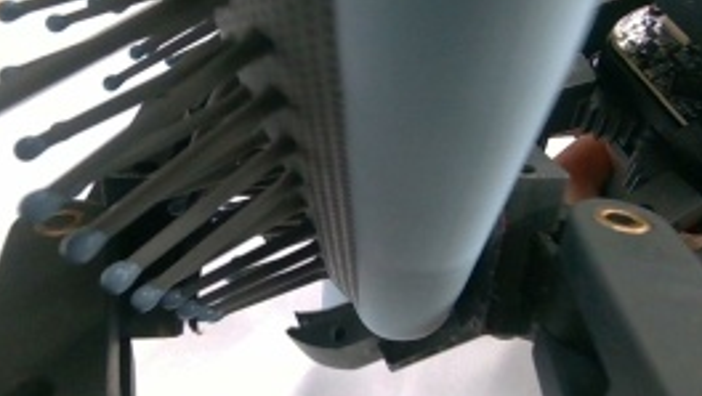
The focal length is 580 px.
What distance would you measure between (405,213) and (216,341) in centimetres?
16.8

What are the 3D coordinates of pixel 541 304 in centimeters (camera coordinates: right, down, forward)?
(2.8, 1.6, 9.1)

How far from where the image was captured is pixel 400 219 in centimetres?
6.5

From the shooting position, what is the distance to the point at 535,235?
91 mm

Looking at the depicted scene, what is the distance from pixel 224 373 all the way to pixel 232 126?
16.6cm

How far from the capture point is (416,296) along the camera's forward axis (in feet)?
0.267

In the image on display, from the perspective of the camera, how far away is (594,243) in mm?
78

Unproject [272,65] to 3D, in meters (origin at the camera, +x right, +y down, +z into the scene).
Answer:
(-0.008, -0.014, 0.058)

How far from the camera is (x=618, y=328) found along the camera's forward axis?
0.067 meters

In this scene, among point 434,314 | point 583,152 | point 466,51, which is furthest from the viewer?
point 583,152

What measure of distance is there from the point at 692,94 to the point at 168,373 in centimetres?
17.2

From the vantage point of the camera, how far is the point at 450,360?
0.901 ft

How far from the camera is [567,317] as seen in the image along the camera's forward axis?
84mm

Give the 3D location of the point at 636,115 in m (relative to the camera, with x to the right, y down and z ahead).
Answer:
(0.066, -0.019, 0.141)

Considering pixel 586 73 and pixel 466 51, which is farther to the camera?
pixel 586 73

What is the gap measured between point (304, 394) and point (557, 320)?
153 millimetres

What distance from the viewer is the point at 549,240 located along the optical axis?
89 millimetres

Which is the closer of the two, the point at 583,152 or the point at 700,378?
the point at 700,378

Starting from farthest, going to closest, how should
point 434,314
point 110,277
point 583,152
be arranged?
point 583,152, point 434,314, point 110,277

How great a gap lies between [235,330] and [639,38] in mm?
163

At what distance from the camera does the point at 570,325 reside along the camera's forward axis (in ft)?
0.276
